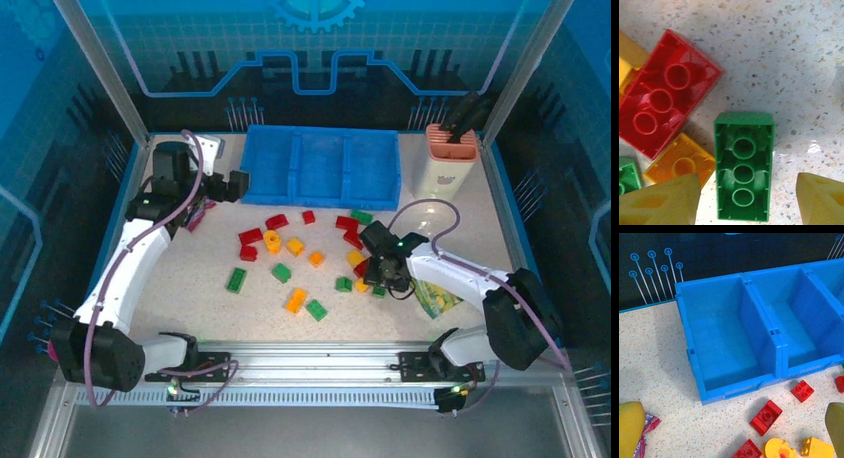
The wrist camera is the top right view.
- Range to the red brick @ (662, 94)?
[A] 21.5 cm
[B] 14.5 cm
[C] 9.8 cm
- C
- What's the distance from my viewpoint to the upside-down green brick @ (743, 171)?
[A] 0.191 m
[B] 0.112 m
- B
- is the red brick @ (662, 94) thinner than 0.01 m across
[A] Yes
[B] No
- B
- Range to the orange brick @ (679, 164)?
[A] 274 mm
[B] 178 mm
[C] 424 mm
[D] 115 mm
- D
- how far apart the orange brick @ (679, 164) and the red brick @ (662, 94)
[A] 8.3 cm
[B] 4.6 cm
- B
